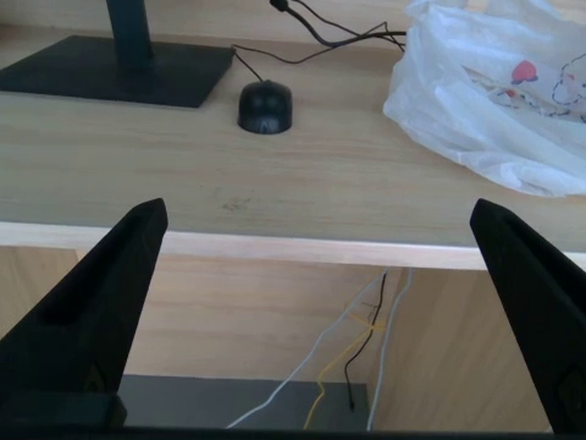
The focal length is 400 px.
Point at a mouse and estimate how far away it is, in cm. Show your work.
Location: (266, 97)
Edges: (239, 106), (292, 106)
Span in pixels = 292 − 239 = 53 px
Actual span ≈ 4.6 cm
Depth = focal length × actual span / span in pixels = 400 × 4.6 / 53 = 34.7 cm
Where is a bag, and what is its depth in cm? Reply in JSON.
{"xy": [552, 132], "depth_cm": 26.1}
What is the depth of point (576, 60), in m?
0.42
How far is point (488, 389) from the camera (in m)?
0.52
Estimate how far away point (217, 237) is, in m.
0.24
